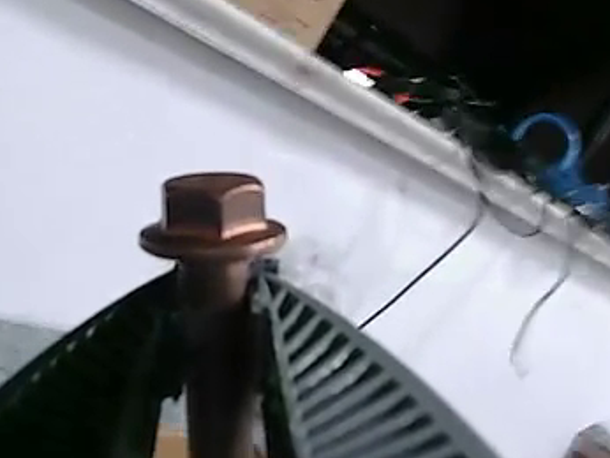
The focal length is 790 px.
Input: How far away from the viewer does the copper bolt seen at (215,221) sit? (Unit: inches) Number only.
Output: 4.7
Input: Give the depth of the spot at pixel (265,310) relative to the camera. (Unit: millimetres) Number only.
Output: 117
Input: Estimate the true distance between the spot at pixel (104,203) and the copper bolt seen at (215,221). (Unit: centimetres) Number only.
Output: 46.1
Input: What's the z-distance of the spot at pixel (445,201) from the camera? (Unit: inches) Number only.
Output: 31.2
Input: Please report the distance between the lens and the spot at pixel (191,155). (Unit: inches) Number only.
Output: 23.2
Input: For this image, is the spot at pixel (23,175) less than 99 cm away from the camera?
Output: yes
